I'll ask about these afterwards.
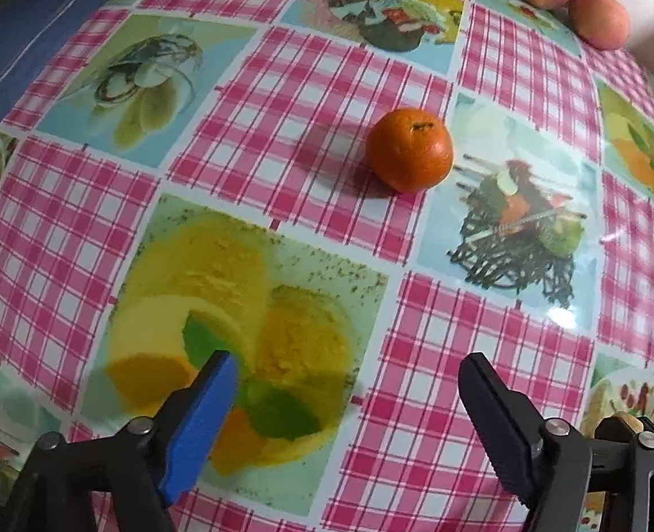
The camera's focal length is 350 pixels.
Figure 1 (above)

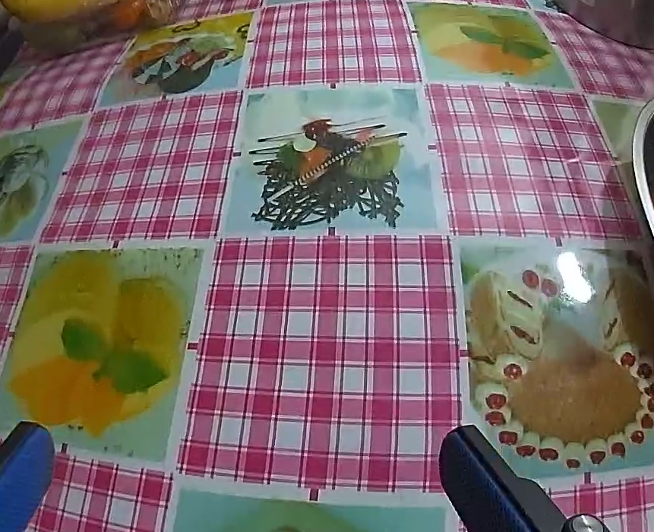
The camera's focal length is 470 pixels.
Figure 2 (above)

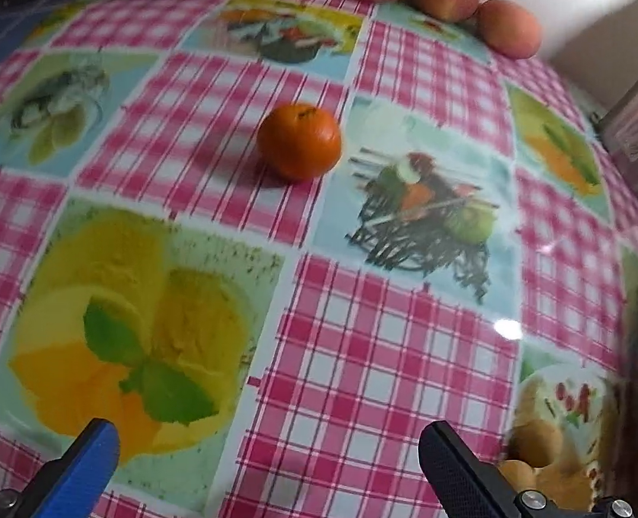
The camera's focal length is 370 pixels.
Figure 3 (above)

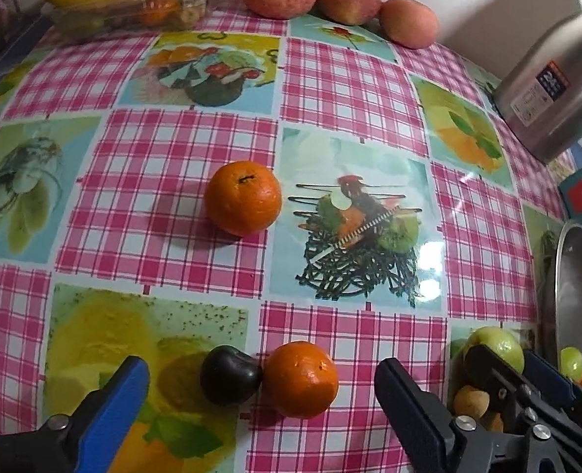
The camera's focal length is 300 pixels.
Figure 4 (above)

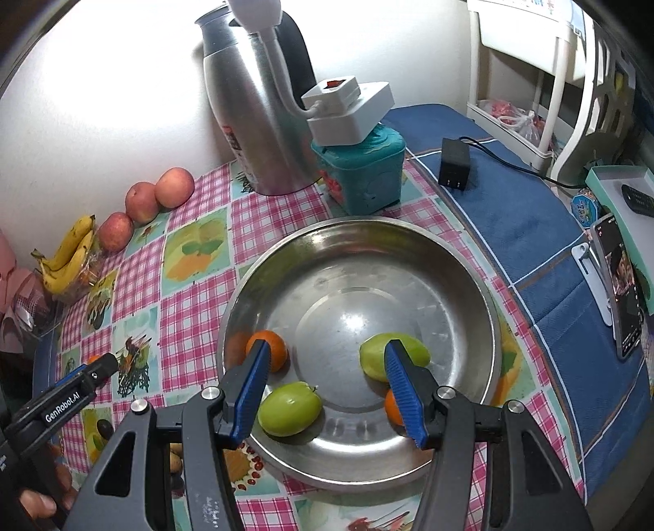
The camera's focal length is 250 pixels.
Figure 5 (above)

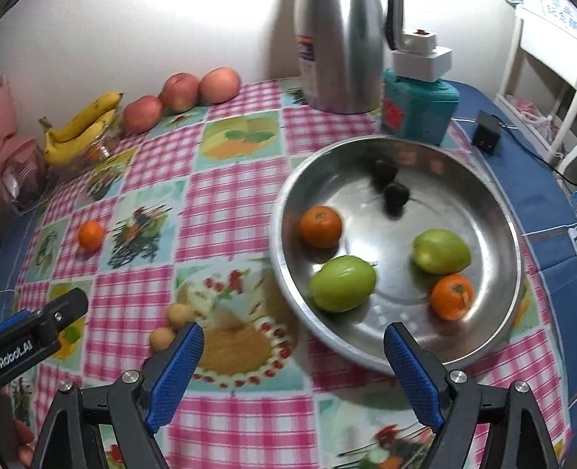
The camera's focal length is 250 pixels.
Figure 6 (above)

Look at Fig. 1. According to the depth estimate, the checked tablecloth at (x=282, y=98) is 6.8 inches from the camera.
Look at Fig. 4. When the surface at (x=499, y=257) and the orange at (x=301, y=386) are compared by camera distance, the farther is the surface at (x=499, y=257).
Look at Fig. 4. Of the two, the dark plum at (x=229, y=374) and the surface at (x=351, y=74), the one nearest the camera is the dark plum at (x=229, y=374).
